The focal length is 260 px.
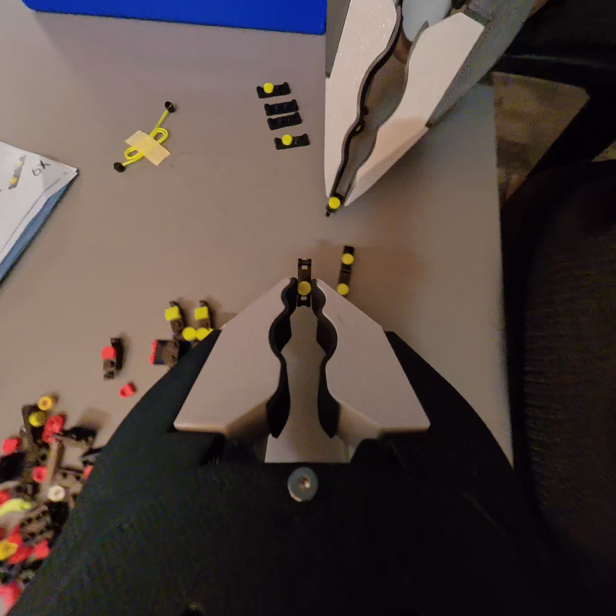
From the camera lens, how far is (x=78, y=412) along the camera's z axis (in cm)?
16.6

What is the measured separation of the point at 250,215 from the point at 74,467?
0.202m

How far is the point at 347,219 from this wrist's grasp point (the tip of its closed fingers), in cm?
8.6

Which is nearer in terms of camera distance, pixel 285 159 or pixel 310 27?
pixel 285 159

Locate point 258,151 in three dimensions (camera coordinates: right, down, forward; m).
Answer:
(-0.041, -0.131, 0.216)

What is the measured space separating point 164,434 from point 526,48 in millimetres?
346

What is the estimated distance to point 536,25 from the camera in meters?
0.195

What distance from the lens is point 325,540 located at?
43 millimetres

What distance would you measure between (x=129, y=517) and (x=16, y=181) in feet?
0.886

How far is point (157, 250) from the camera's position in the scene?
0.633 ft

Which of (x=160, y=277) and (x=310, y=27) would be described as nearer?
(x=160, y=277)

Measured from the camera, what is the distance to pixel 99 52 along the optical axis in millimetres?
227

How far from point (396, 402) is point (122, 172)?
0.254 m

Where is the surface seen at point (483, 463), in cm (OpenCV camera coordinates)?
(3.9, 3.4, 5.7)

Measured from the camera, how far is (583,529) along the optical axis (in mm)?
147

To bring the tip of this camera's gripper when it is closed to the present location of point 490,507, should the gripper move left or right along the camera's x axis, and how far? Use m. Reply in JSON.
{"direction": "right", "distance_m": 0.036}

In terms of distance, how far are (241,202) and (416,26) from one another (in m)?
0.147

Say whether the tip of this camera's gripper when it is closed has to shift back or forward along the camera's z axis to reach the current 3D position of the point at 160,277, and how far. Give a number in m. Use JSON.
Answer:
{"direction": "forward", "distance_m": 0.036}

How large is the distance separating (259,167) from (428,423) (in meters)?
0.219

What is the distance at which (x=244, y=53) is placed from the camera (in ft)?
0.778

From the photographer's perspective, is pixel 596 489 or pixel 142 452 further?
pixel 596 489

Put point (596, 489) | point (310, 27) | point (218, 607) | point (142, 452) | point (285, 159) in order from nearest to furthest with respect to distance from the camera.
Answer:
point (218, 607), point (142, 452), point (596, 489), point (285, 159), point (310, 27)

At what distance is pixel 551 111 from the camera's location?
1178 millimetres

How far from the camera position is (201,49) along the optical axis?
23.5 centimetres

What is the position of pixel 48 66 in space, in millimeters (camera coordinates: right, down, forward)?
(-221, -205, 220)

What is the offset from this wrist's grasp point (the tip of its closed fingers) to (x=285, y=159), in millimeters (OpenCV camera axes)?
(-19, -110, 64)

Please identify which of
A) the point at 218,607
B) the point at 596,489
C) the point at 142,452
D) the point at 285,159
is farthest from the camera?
the point at 285,159
